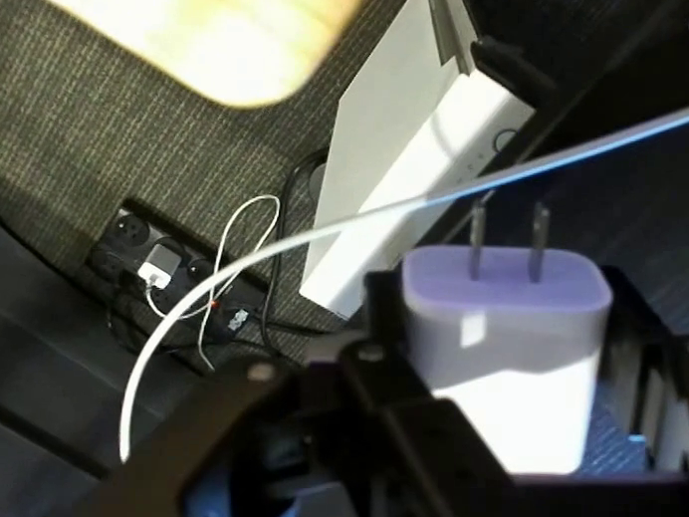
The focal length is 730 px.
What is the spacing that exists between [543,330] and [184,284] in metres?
0.950

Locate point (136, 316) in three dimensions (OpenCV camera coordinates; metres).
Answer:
(-0.307, 0.085, 1.093)

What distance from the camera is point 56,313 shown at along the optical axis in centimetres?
99.1

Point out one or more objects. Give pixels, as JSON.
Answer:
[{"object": "thin white cable", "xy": [568, 155]}]

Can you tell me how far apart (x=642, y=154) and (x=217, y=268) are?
0.913 m

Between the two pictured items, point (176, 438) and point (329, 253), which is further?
point (329, 253)

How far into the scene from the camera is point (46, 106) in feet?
3.181

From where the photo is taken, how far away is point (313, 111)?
3.111 feet

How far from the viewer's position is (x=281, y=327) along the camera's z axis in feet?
3.565

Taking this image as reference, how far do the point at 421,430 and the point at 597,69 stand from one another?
11.4cm

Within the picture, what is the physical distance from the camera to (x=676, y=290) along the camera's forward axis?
0.202 metres

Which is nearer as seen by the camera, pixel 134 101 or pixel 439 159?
pixel 439 159

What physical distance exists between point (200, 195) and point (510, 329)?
90.9cm

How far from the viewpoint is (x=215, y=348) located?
1.114m

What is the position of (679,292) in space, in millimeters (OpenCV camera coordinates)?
(94, 9, 202)

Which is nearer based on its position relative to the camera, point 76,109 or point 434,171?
point 434,171

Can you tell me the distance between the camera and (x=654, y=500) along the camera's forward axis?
0.092m

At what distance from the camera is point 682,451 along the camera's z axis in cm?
10.6
